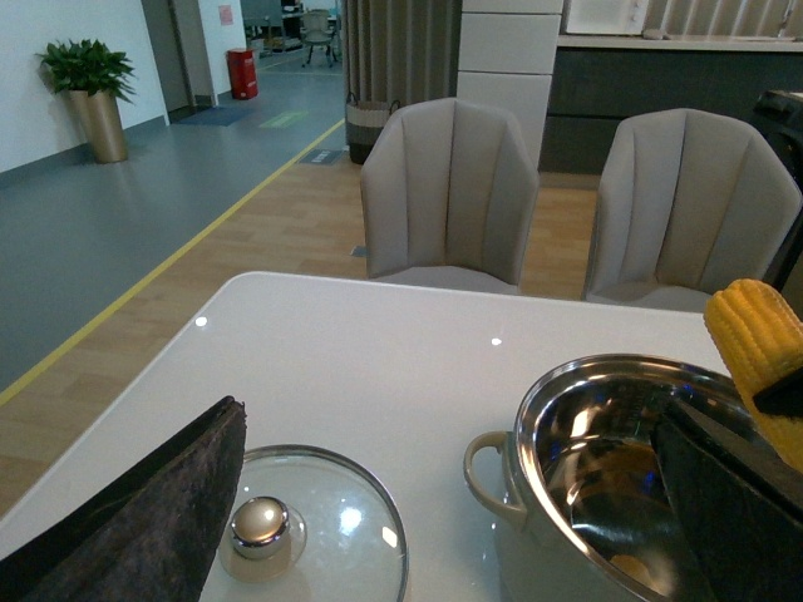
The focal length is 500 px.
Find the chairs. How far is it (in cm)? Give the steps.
Location: (449, 196)
Opposite edges: (362, 183), (534, 202)
Size in pixels = √((534 − 362)² + (202 − 183)²) = 173 px
Physical size ≈ 46.0 cm
Distance = focal length × physical size ÷ size in pixels = 500 × 46.0 ÷ 173 = 132.9 cm
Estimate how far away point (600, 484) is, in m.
0.435
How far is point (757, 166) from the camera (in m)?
1.186
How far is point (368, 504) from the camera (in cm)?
48.1
